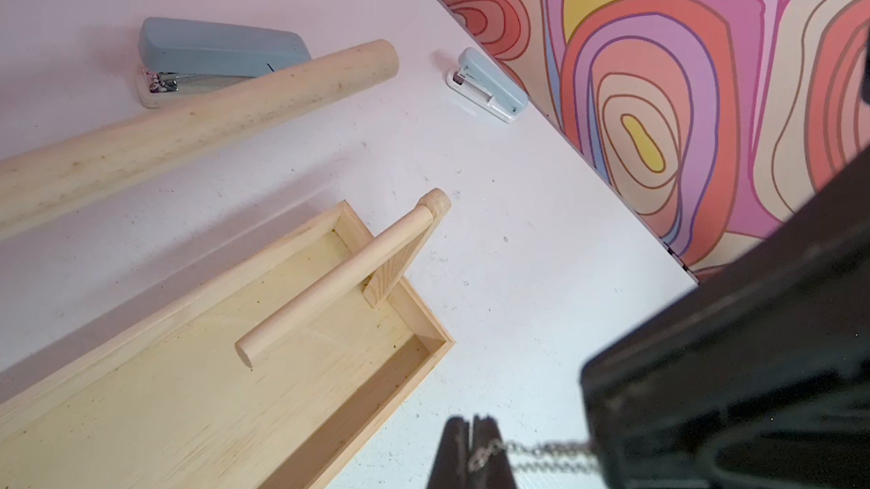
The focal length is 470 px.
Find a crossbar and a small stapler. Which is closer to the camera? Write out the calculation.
Crossbar: pixel (85, 165), depth ≈ 13.1 cm
Small stapler: pixel (486, 84), depth ≈ 59.3 cm
Comparison: 13.1 < 59.3
Closer: crossbar
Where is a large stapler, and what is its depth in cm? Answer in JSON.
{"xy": [214, 55], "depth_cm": 40.1}
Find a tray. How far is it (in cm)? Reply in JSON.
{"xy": [157, 458], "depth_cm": 29.1}
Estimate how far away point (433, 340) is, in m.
0.395
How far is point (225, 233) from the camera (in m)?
0.383
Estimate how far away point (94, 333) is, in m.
0.310
